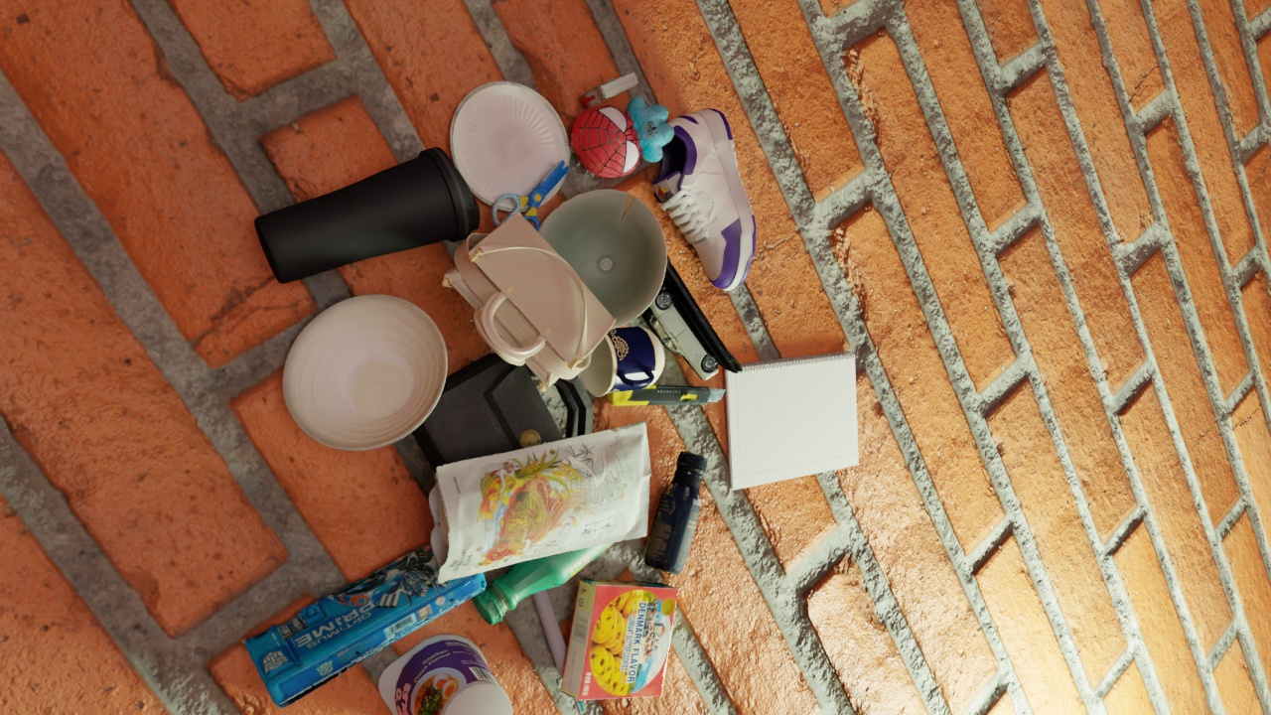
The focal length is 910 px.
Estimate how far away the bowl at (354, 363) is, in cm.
98.3
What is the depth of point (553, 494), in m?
0.99
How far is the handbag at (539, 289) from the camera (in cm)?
100.7
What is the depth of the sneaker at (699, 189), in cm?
120.5
